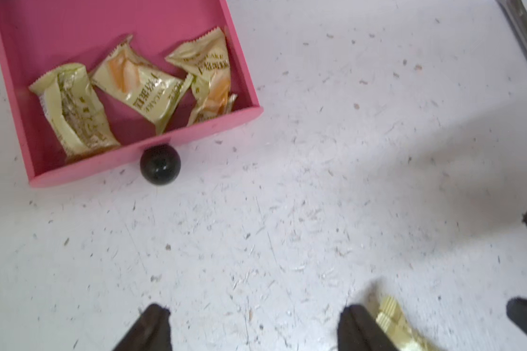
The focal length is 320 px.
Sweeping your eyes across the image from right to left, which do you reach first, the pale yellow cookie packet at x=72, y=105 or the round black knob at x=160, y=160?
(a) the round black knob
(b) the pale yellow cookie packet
a
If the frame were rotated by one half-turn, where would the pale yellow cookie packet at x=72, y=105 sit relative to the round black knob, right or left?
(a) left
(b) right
b
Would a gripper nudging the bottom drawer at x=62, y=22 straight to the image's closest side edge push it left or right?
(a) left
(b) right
a
